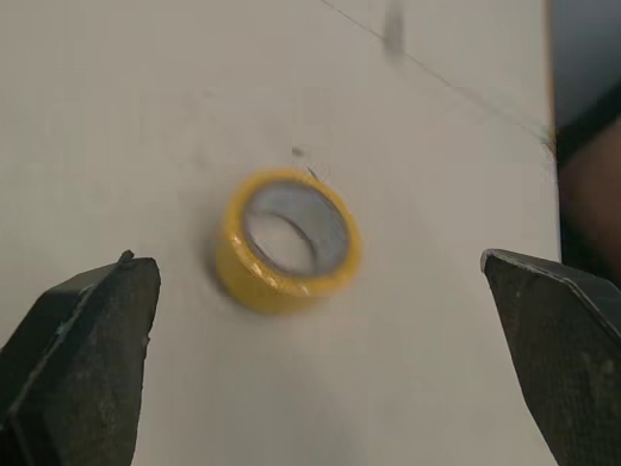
<question>Where along the depth axis is the surface at (211, 324), counting from the camera (millimetres)?</question>
<answer>139</answer>
<question>Tell me the distance between the camera and the surface at (325, 151). Measure in millimetres.</question>
<answer>199</answer>
<question>what depth is the surface at (291, 317) at
Measure in millimetres.</question>
<answer>153</answer>
